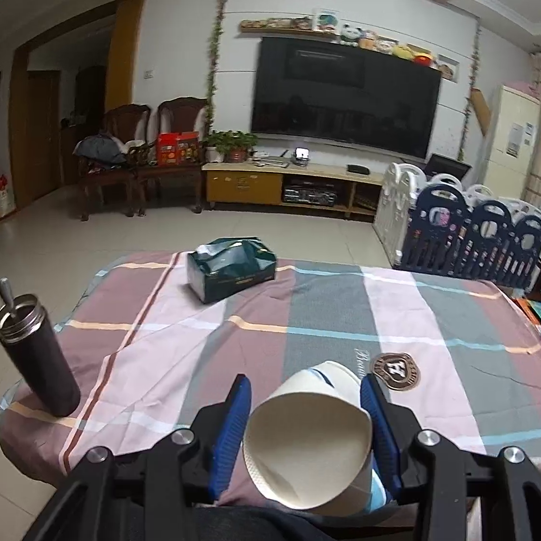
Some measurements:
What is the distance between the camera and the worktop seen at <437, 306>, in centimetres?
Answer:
60.9 cm.
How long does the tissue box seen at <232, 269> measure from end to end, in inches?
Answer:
6.8 in.
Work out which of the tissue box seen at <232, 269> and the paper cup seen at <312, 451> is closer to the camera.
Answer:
The paper cup.
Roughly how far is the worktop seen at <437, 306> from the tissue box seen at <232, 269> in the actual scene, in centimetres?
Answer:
43.7 cm.
